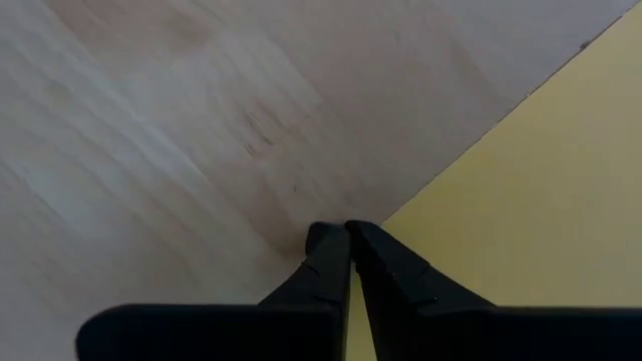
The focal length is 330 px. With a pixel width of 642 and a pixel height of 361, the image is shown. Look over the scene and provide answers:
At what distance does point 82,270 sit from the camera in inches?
3.61

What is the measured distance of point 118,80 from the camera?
84mm

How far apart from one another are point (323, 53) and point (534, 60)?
55 mm

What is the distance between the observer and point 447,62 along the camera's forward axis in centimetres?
8.2

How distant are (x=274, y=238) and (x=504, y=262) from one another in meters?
0.068

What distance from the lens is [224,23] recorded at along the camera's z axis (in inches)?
2.99

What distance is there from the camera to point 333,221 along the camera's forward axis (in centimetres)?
8.7

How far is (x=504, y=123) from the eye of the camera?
8.7 centimetres

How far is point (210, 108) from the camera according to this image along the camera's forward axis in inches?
3.13

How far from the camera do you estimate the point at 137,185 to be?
0.089 meters

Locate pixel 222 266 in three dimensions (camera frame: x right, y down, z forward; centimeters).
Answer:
(-2.6, 2.2, 8.6)

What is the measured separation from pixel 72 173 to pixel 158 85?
1.40 inches

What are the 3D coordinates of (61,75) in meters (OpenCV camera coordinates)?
(-0.066, -0.027, 0.082)

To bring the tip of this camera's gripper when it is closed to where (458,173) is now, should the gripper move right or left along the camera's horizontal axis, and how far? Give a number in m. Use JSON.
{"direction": "right", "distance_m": 0.027}

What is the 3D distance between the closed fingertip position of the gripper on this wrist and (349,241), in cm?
2.1

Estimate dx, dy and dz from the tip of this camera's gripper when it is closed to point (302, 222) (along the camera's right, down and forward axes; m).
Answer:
(-0.016, -0.008, -0.024)

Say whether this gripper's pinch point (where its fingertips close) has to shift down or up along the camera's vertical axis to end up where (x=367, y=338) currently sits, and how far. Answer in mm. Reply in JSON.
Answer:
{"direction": "down", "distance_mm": 25}

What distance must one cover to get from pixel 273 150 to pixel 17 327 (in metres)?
0.091

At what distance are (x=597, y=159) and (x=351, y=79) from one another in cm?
7.4

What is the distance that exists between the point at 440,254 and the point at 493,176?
0.026m

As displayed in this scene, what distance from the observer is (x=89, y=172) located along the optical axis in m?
0.087

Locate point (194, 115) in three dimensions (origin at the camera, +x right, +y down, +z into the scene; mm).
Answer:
(-31, -16, 80)
